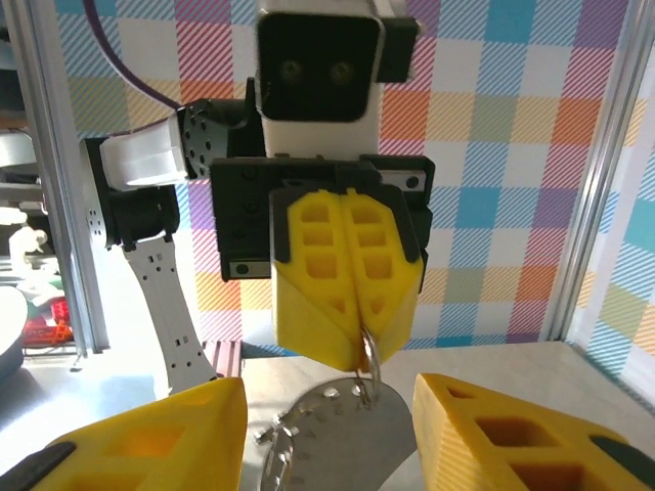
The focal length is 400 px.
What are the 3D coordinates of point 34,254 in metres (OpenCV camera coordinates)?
(-0.802, 0.020, 1.108)

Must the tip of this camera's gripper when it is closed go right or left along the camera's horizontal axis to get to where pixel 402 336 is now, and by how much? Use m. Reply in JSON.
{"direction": "right", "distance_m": 0.024}

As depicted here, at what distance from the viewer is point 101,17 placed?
0.615m

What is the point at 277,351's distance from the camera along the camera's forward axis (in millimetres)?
870

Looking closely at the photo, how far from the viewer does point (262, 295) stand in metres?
0.819

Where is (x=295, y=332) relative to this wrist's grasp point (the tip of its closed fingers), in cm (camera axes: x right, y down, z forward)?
(-1.0, -0.8, 3.6)

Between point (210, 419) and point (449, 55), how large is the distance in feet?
2.524

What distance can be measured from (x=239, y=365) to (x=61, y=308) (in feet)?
1.459

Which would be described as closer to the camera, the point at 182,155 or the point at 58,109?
the point at 182,155

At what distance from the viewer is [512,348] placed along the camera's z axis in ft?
2.844

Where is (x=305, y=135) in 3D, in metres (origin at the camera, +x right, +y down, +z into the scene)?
(-0.007, -0.047, 0.170)

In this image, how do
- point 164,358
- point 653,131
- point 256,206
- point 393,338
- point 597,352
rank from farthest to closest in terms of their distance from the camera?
1. point 597,352
2. point 653,131
3. point 164,358
4. point 256,206
5. point 393,338

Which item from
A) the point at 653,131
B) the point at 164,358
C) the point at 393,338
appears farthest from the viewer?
the point at 653,131

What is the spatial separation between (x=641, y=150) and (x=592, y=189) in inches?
4.12

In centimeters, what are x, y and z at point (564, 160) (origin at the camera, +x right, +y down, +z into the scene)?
(48.7, -17.5, 80.5)

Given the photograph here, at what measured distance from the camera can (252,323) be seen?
841 mm

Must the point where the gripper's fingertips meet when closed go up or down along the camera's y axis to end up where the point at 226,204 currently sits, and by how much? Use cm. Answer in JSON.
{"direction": "up", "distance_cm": 5.3}

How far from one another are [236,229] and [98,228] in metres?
0.344

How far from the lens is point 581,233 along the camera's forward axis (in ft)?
2.794

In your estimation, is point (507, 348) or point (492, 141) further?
point (507, 348)

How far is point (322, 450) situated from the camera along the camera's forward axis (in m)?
0.121

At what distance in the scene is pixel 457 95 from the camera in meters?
0.729

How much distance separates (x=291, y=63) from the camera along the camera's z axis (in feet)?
0.453

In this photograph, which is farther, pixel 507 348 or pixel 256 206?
pixel 507 348

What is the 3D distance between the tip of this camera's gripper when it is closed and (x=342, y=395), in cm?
2.9

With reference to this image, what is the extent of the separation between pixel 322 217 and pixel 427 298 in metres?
0.774

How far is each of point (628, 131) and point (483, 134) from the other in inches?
11.17
